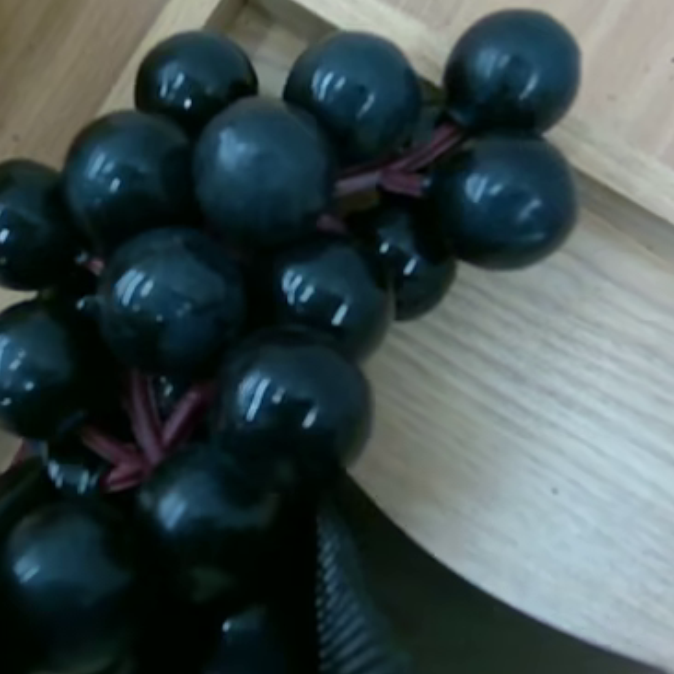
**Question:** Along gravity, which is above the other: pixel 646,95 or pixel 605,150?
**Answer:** Pixel 605,150

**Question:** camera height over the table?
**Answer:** Approx. 15 centimeters

